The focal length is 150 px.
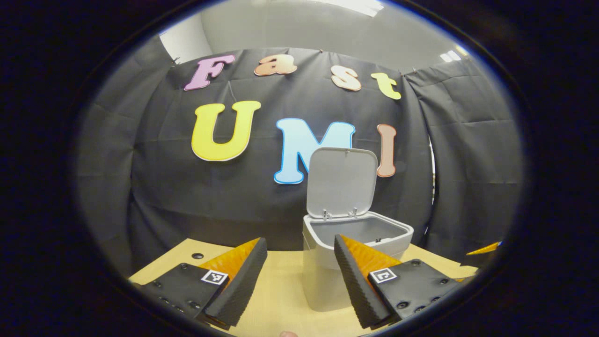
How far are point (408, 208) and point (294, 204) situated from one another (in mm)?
734

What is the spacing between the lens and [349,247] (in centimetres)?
11.3

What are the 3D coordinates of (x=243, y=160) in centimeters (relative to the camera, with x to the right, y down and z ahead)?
(-23.6, -5.9, 60.2)

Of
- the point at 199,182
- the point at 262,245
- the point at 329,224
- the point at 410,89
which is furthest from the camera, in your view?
the point at 410,89

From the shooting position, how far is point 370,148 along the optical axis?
70.9 cm

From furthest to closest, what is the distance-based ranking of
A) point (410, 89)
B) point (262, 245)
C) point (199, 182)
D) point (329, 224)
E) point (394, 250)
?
point (410, 89), point (199, 182), point (329, 224), point (394, 250), point (262, 245)

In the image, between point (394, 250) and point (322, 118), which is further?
point (322, 118)

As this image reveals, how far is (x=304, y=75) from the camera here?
650 mm

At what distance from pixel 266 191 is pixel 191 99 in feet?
2.342

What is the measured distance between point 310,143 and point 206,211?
59.8cm

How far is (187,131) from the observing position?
1.848 feet

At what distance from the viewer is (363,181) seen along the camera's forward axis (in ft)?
1.358

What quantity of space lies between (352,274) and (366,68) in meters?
1.191

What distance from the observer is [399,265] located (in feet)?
0.205

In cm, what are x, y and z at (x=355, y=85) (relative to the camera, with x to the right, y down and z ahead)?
(33.7, -59.0, 70.5)

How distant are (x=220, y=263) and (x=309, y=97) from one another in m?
0.775

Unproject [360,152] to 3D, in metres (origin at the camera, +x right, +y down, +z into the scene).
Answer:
(0.176, -0.068, 0.402)

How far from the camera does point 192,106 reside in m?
0.571

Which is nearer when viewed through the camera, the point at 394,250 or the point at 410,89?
the point at 394,250

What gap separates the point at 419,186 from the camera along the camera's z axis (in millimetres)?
752

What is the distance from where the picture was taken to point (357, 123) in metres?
0.697

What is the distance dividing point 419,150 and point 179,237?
1591mm

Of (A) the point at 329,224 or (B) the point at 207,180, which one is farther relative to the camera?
(B) the point at 207,180
